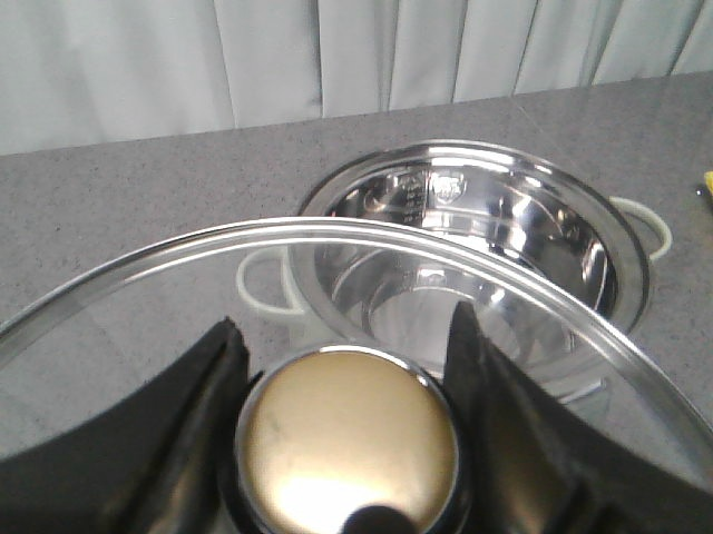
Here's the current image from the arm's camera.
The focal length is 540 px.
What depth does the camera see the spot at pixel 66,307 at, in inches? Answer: 6.7in.
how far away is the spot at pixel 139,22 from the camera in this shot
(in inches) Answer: That's 23.5in.
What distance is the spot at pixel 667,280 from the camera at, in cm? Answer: It's about 52.4cm away.
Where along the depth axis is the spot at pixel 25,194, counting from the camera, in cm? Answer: About 60.6cm from the camera.
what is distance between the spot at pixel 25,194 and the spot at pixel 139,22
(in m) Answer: 0.226m
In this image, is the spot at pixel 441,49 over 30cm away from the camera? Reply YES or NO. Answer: YES
